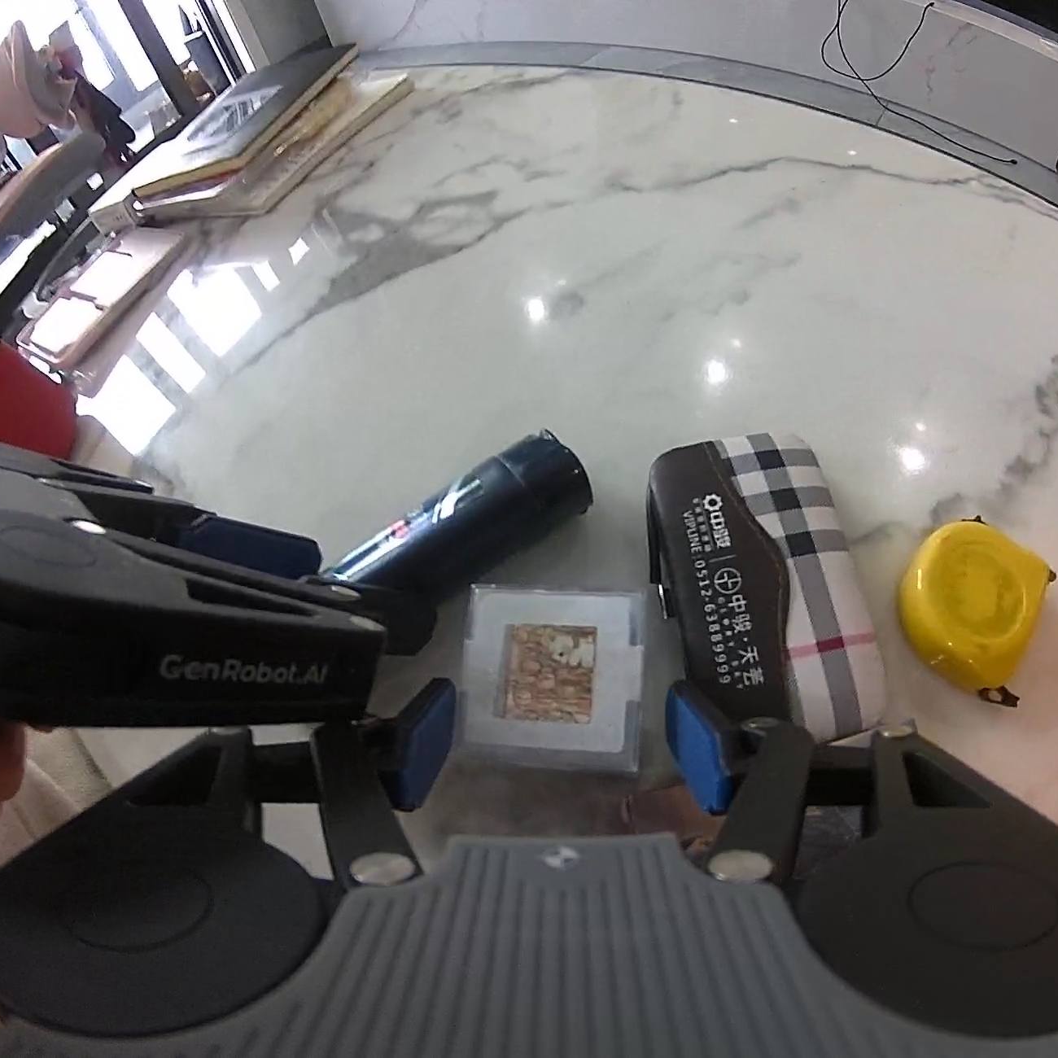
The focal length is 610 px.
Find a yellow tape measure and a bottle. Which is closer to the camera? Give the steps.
Yellow tape measure: at (972, 607), depth ≈ 16.4 cm
Bottle: at (484, 509), depth ≈ 18.8 cm
Depths: 16.4 < 18.8
Closer to the camera: yellow tape measure
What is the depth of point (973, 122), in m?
0.935
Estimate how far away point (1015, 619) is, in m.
0.159
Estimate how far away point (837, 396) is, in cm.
22.8
